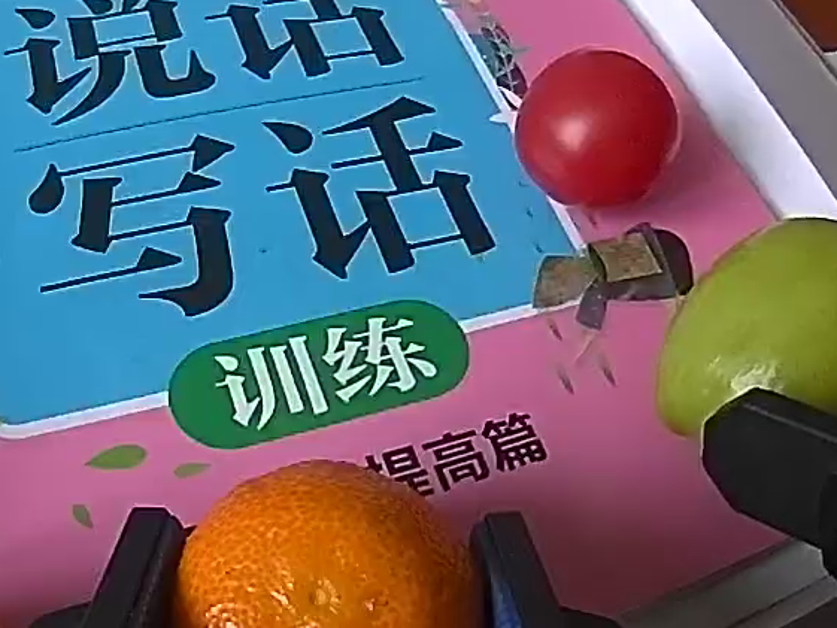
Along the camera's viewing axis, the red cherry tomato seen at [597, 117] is 6.3 inches out.
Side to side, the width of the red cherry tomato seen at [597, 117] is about 1.2 inches.
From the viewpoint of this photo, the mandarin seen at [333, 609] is 3.8 inches away.
